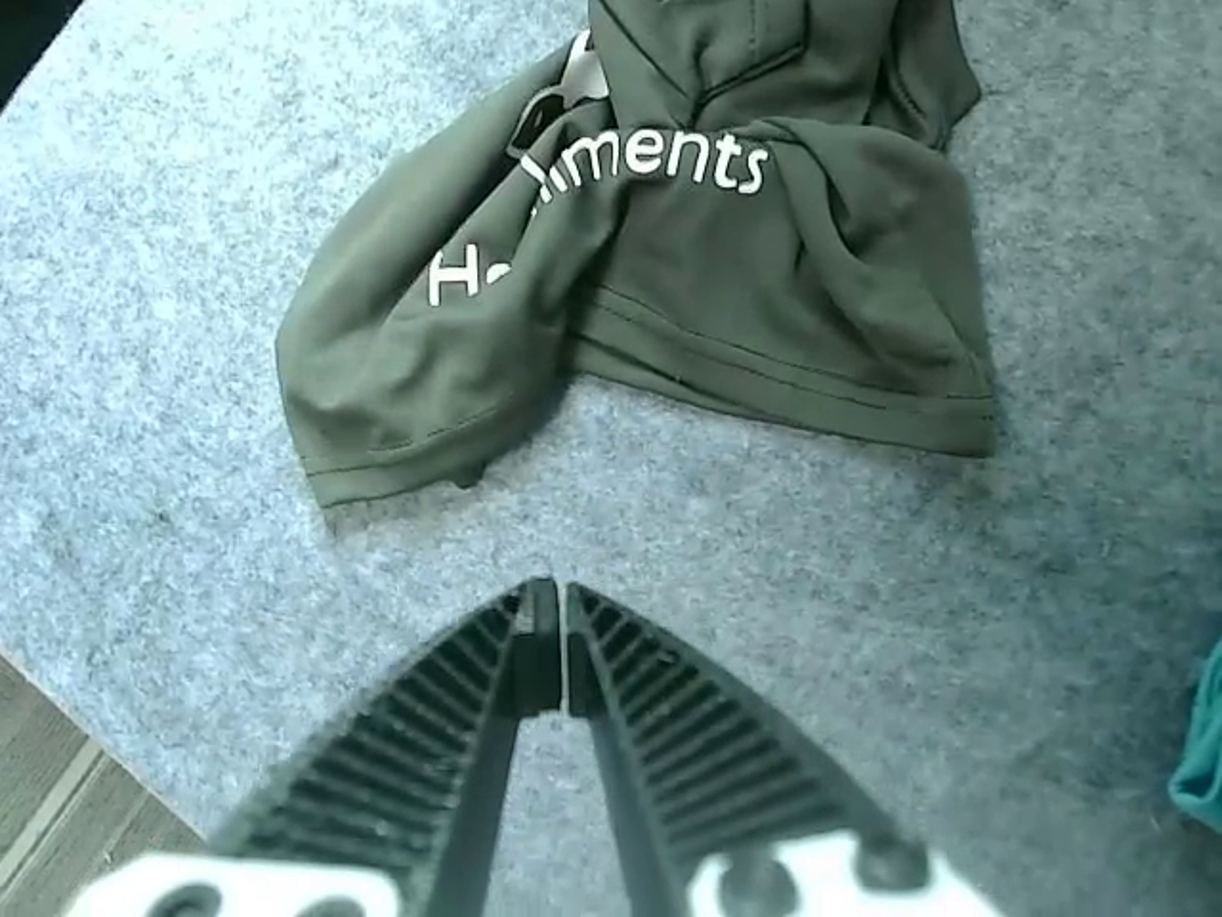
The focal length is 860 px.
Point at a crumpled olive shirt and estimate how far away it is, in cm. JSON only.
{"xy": [764, 251], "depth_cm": 26.7}
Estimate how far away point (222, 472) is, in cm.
31.6
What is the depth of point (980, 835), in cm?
26.5
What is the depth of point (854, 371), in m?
0.277
